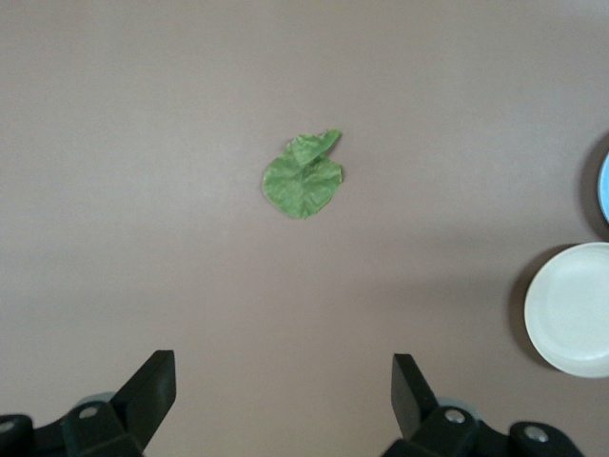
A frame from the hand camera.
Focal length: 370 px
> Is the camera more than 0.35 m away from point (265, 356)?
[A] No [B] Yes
B
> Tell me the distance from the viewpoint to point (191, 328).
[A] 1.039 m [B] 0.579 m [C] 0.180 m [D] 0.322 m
B
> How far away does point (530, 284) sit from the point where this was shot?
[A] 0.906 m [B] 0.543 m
B
